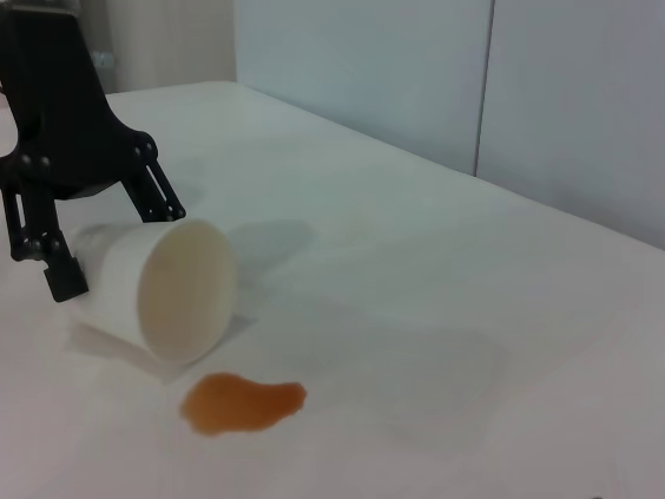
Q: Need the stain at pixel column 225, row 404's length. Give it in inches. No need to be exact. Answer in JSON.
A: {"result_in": 2}
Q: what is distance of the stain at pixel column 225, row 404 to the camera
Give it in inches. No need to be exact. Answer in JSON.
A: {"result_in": 13}
